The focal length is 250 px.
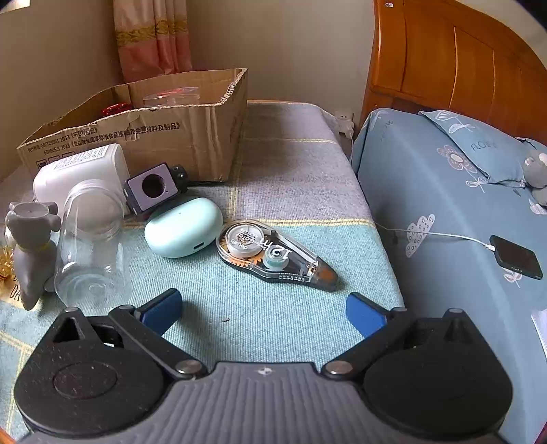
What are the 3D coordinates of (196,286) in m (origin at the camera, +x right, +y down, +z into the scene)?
(-0.043, 0.033, 0.157)

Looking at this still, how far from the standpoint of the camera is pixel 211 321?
141mm

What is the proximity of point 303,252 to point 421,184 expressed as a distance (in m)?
0.504

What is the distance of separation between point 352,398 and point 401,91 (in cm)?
101.4

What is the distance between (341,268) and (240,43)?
3.357 feet

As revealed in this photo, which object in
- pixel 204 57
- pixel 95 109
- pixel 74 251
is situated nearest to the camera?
pixel 74 251

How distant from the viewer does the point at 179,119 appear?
178 millimetres

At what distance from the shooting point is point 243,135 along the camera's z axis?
12.25 inches

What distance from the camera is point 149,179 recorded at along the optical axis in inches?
6.59

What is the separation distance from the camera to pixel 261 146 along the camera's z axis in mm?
288

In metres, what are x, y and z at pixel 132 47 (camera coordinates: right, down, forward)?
(-0.394, -0.564, 0.536)

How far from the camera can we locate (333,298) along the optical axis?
6.03 inches

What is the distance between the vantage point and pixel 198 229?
0.549 ft

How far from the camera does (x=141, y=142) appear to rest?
0.620 ft

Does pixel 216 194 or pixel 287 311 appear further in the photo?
pixel 216 194

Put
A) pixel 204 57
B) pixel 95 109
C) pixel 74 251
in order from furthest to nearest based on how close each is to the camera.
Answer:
pixel 204 57 → pixel 95 109 → pixel 74 251

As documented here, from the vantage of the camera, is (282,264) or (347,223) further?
(347,223)

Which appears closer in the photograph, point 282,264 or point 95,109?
point 282,264

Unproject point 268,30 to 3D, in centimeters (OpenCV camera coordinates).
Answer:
(2.1, -80.3, 76.5)

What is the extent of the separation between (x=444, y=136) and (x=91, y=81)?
113.1cm

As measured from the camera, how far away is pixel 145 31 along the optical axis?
501mm

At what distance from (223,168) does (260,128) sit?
0.146 m

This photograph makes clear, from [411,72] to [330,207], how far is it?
88.1cm
